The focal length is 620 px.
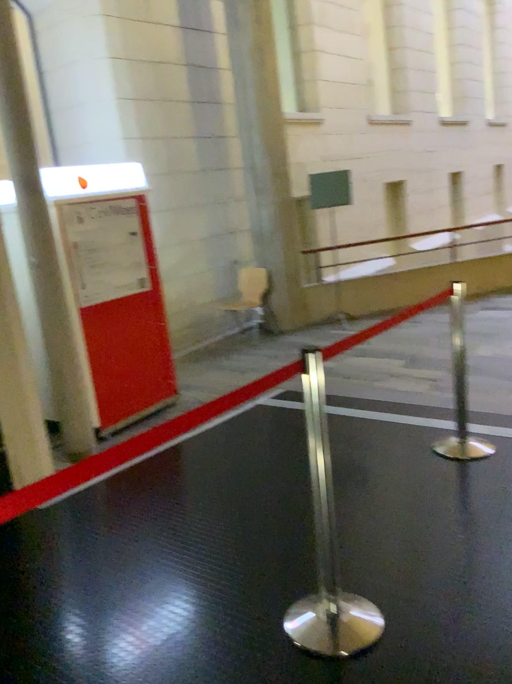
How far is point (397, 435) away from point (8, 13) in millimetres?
3726

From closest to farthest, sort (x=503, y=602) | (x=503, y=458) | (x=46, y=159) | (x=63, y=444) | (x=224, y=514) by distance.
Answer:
(x=503, y=602) → (x=224, y=514) → (x=503, y=458) → (x=63, y=444) → (x=46, y=159)

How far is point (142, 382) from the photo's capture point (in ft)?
16.2

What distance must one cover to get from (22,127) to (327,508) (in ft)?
10.8

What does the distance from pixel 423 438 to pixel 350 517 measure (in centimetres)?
116

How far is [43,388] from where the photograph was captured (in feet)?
14.4

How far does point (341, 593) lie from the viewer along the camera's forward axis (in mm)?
2399

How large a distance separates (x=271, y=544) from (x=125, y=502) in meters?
0.94

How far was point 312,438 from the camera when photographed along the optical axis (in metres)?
2.13

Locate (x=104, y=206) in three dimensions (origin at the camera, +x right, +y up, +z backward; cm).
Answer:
(-115, 103, -470)

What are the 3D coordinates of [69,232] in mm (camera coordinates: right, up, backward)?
(-1344, 784, -4466)

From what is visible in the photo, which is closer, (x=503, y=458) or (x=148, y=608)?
(x=148, y=608)

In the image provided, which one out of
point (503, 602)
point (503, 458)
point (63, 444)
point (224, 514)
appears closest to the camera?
point (503, 602)

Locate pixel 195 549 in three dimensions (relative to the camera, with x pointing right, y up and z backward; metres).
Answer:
(-0.27, -0.94, -2.85)

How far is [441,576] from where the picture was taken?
248 cm

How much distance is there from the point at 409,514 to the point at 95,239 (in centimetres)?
304

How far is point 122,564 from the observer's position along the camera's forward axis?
2.78 meters

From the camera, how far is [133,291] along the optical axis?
16.0ft

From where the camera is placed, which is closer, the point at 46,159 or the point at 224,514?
the point at 224,514

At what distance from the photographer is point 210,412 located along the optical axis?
1.71 m

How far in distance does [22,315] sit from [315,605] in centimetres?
238

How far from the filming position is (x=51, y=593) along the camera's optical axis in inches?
102
